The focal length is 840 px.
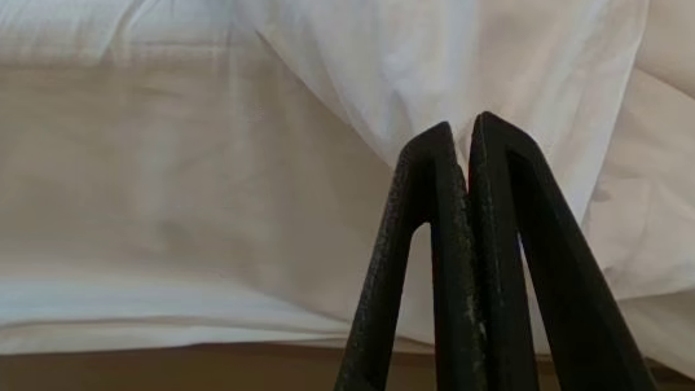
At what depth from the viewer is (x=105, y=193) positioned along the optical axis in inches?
20.96

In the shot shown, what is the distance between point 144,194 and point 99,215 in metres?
0.043

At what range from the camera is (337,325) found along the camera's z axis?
53.5 centimetres

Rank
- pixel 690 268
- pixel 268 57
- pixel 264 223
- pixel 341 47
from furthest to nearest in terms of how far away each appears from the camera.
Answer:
pixel 264 223 > pixel 268 57 > pixel 341 47 > pixel 690 268

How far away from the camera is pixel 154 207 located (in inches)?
20.85

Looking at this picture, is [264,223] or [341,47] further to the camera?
[264,223]

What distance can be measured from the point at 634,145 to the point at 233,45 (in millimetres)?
213

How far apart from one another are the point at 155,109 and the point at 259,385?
37.3 centimetres

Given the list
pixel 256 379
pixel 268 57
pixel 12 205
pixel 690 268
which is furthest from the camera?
pixel 256 379

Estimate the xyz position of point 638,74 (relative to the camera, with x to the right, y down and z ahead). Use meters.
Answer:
(0.121, -0.050, 0.343)

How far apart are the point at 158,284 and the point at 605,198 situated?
1.165 ft

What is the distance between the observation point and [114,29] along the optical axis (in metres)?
0.452

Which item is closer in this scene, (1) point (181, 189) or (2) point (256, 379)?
(1) point (181, 189)

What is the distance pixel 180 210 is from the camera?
52.4 centimetres

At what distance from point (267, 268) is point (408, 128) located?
0.251 metres

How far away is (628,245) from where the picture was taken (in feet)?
0.992

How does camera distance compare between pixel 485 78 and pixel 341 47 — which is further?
pixel 341 47

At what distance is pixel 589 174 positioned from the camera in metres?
0.290

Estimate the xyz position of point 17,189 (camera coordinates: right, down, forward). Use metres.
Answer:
(-0.208, -0.004, 0.549)

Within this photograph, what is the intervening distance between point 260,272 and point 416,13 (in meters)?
0.273

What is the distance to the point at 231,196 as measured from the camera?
501 mm

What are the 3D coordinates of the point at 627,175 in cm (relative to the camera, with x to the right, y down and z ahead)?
(10.6, -0.8, 31.4)

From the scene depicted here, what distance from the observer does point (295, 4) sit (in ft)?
1.097
